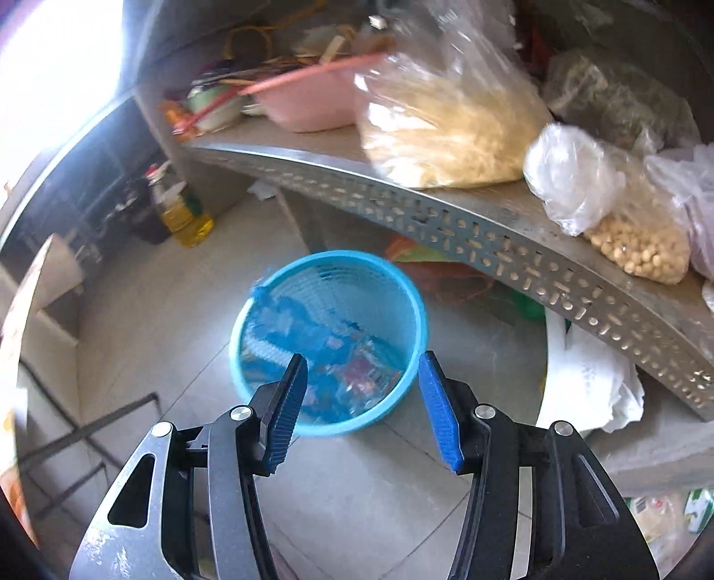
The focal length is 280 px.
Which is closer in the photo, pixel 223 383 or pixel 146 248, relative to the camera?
pixel 223 383

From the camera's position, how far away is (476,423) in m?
0.07

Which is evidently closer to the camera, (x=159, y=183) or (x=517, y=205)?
(x=517, y=205)

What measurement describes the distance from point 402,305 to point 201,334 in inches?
22.31

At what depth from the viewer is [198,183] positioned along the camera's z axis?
81.6 cm

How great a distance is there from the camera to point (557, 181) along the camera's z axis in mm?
144

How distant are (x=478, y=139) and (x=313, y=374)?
17.27 inches

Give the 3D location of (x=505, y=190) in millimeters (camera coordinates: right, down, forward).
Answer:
(126, -95, 211)

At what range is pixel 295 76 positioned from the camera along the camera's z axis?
0.784 feet

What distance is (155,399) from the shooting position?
21.61 inches

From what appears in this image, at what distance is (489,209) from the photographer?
20.8cm

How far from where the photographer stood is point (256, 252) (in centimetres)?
78.6

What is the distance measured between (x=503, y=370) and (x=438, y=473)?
0.744 ft

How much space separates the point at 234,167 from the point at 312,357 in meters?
0.42

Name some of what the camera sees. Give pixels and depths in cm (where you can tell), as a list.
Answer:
- blue mesh basket (404, 286)
- perforated metal shelf (491, 232): 20.9 cm

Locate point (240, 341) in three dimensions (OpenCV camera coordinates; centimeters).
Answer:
(-17.5, 6.4, 35.1)

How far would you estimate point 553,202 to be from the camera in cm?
15.4

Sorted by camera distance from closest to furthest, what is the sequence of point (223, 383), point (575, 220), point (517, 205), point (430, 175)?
point (575, 220)
point (517, 205)
point (430, 175)
point (223, 383)
